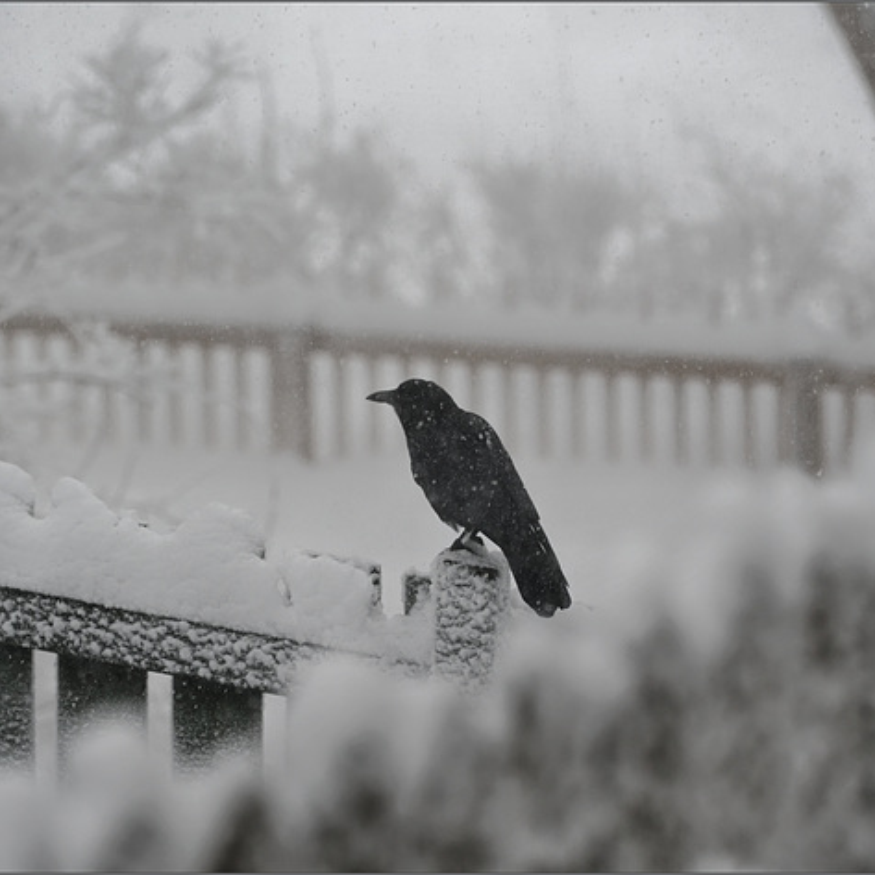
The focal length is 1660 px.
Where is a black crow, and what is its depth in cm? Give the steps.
Location: (476, 487)
Edges: (402, 383), (565, 607)
Apparent size = √((565 − 402)² + (607 − 383)²) = 277 px
Actual size ≈ 39.0 cm
Depth = focal length × actual size ÷ apparent size = 1660 × 39.0 ÷ 277 = 233.7 cm
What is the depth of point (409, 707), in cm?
185.0
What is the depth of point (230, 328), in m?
2.95
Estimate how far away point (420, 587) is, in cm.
233.9
